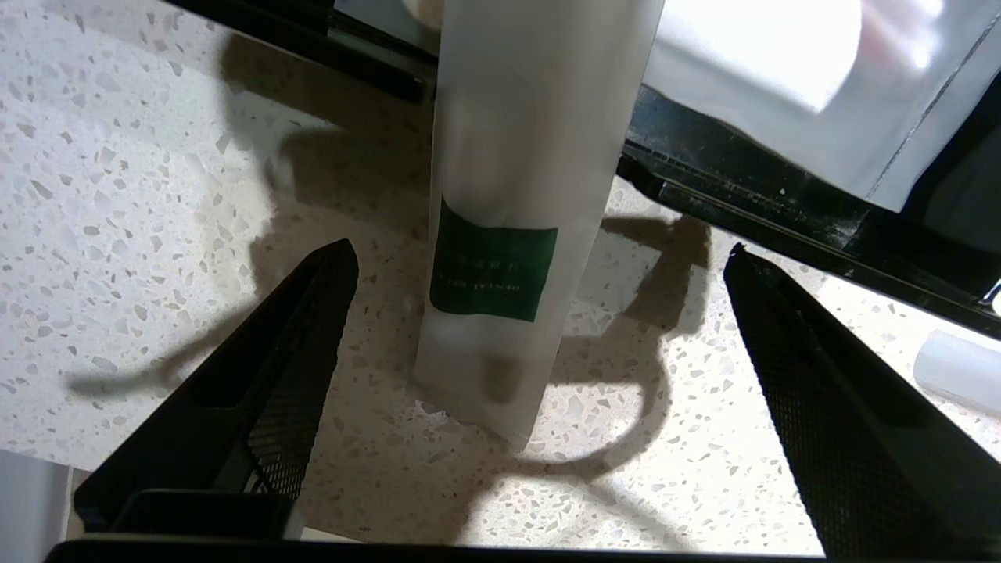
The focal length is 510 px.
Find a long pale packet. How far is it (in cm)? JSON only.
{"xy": [501, 226], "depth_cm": 9.9}
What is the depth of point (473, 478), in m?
0.176
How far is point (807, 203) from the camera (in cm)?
13.1
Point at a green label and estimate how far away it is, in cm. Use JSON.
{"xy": [492, 269], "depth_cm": 10.6}
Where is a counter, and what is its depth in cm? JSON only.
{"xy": [118, 195], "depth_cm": 13.8}
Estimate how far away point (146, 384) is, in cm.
15.9
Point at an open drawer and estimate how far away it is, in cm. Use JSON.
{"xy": [783, 210], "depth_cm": 13.1}
